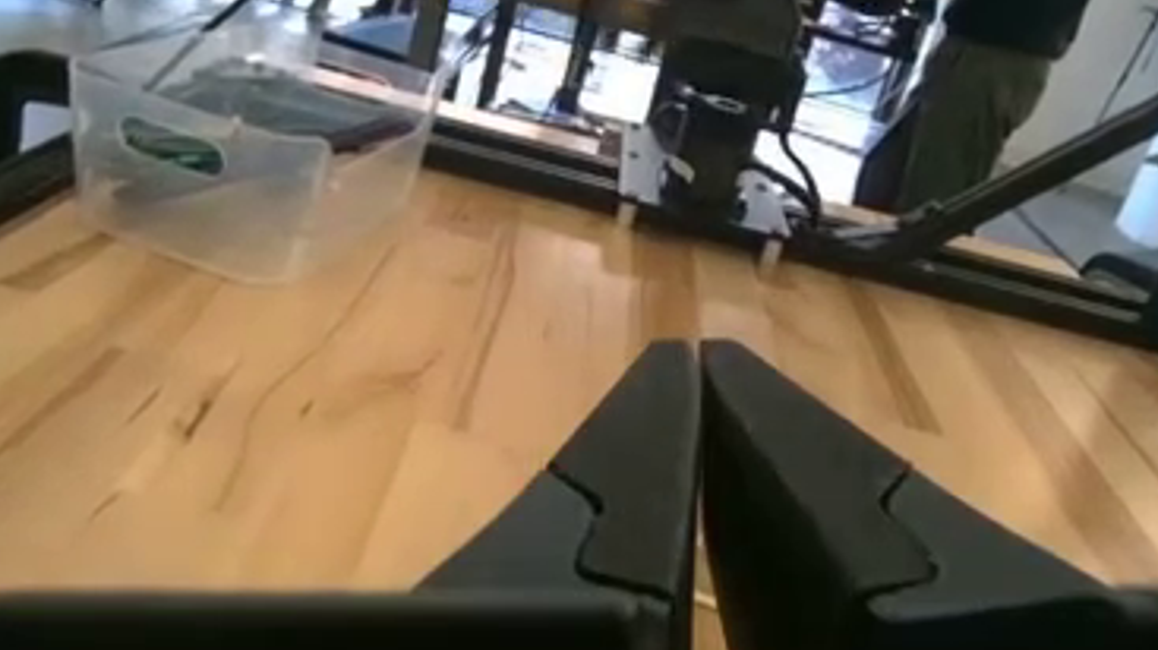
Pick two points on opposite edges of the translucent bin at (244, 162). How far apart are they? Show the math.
Actual size ≈ 18.7 cm
Edge pixels: (75, 90), (404, 200)
Size in pixels = √((404 - 75)² + (200 - 90)²) = 347 px
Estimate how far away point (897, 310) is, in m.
0.70
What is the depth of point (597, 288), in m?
0.61
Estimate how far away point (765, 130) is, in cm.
77.2
